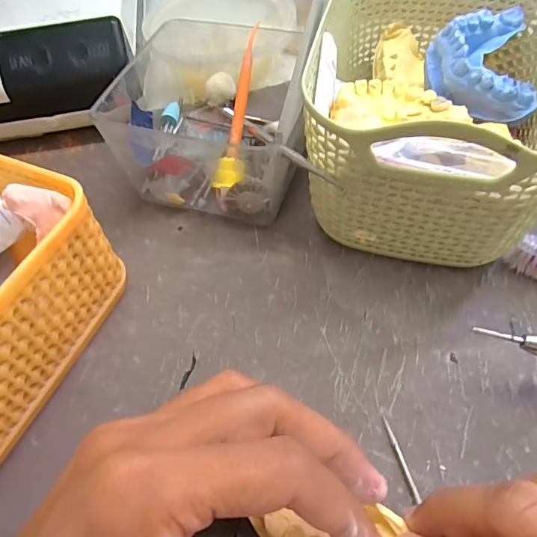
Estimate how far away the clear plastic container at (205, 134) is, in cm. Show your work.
Endpoints: (90, 111), (282, 111)
True span ≈ 10.8 cm
Apparent span = 282 - 90 = 192 px
Focal length ≈ 450 px
Depth = focal length × true span / apparent span = 450 × 10.8 / 192 = 25.3 cm
